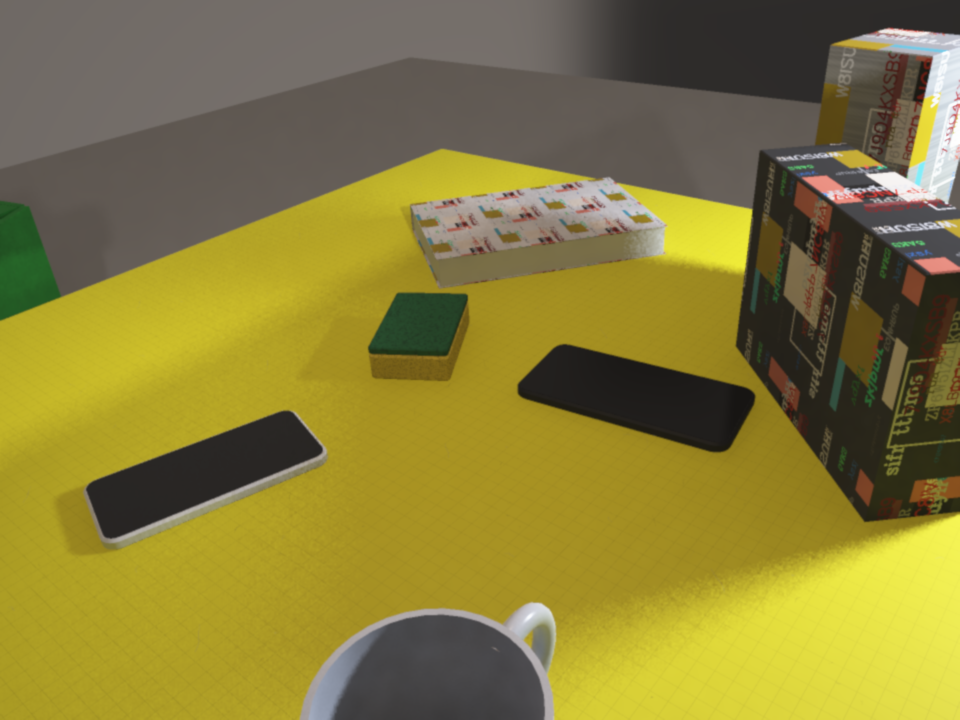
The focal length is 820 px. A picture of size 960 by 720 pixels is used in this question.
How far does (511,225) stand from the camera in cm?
79.6

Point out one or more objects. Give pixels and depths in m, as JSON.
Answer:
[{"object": "book", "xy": [533, 231], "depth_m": 0.780}, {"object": "sponge", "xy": [420, 336], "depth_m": 0.618}]

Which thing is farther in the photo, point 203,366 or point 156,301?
point 156,301

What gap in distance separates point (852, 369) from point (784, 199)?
0.127 m

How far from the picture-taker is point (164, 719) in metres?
0.377

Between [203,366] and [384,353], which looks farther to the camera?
[203,366]

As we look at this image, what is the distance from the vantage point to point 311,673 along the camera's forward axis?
0.394m

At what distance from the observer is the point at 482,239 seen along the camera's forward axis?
0.770 metres

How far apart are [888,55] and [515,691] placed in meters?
0.467

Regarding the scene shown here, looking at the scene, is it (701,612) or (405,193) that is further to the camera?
(405,193)

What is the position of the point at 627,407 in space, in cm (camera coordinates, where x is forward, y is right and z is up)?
(55.7, 10.1, -3.2)

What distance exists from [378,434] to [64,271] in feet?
9.972

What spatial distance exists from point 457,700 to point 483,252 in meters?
0.468

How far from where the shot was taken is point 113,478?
0.521 metres

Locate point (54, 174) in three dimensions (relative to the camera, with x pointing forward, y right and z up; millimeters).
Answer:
(4263, -2222, 969)

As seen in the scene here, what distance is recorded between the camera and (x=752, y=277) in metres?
0.587

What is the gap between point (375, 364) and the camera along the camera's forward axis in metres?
0.614

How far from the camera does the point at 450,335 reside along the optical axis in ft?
2.022
